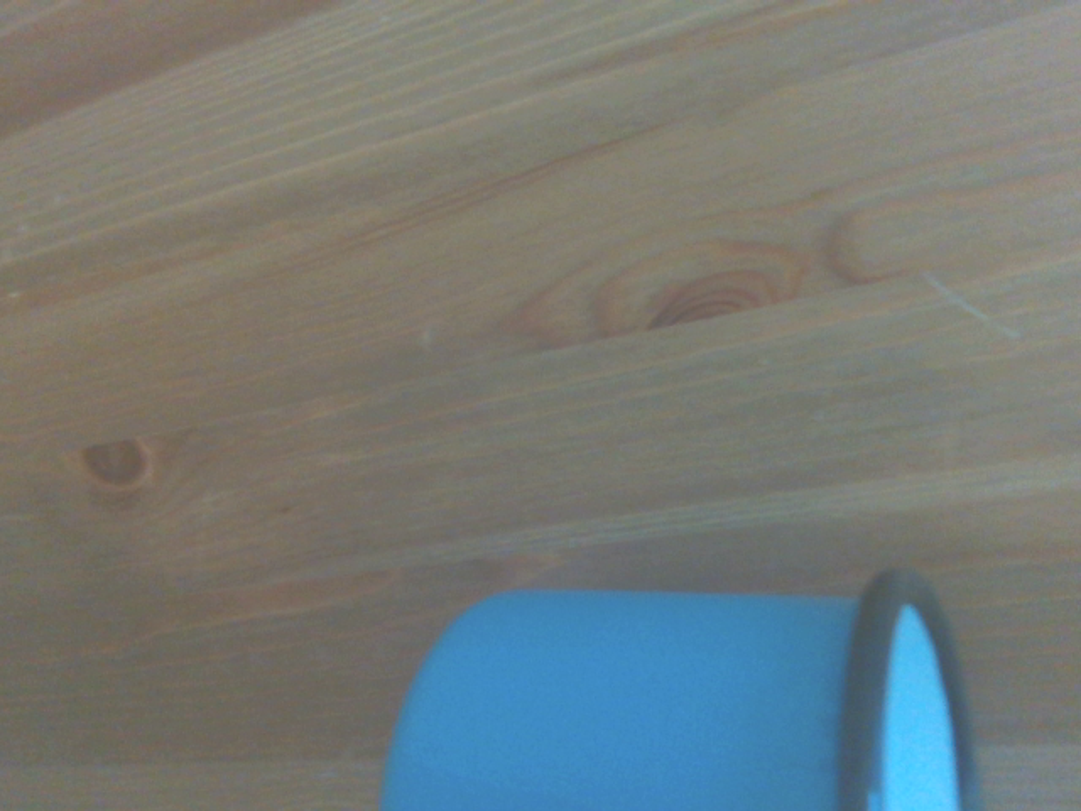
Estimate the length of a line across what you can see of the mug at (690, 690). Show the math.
Physical span: about 10.3 cm
Edges: (409, 690), (963, 690)
Span in the image = 963 - 409 = 554 px
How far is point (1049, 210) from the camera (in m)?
0.205
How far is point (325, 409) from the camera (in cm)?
27.1
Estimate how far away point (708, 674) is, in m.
0.154
